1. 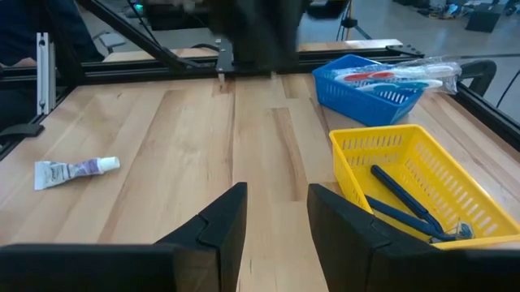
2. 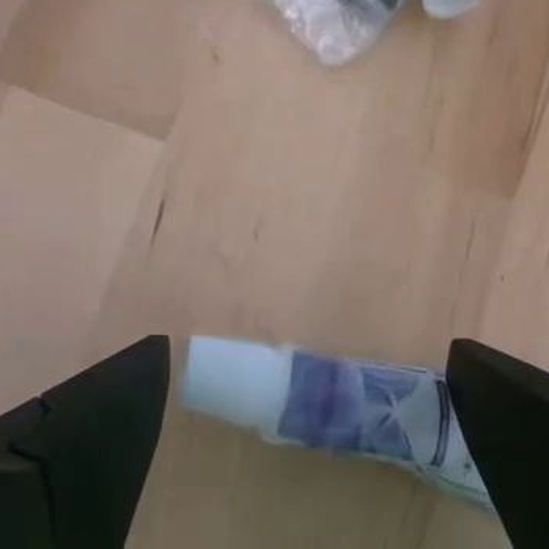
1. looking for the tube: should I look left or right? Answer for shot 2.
right
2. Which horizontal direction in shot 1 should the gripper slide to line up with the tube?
left
